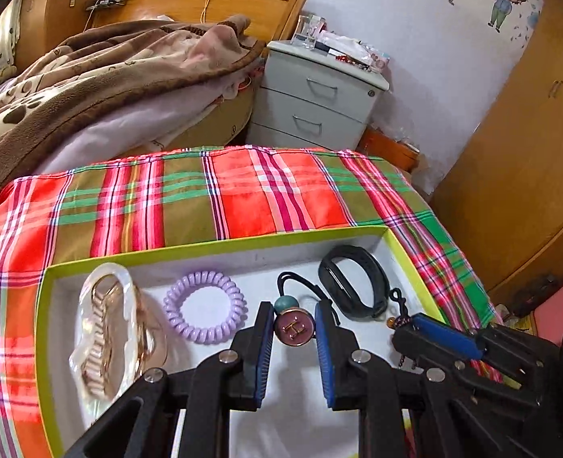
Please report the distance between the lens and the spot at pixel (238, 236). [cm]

19.8 centimeters

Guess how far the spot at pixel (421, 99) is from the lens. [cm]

95.6 centimeters

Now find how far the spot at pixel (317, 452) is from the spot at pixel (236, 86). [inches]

33.2 inches

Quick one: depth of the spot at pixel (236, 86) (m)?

0.686 meters

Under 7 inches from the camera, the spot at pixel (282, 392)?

yes

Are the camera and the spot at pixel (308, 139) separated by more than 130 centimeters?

no

